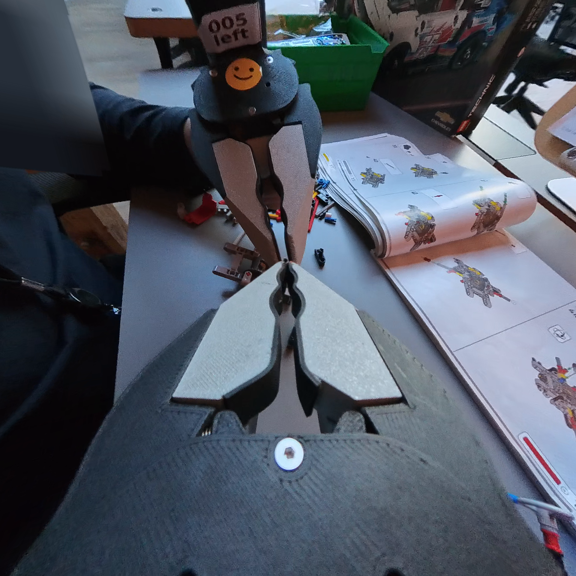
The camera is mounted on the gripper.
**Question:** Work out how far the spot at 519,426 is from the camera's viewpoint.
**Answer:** About 198 millimetres.

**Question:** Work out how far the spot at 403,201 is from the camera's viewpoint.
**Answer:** About 302 millimetres.

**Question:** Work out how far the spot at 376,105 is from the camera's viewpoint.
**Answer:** About 532 millimetres.

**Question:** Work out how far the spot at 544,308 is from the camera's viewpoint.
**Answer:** About 260 millimetres.

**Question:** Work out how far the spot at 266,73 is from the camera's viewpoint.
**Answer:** About 169 millimetres.

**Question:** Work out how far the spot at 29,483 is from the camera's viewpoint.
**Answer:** About 204 millimetres.

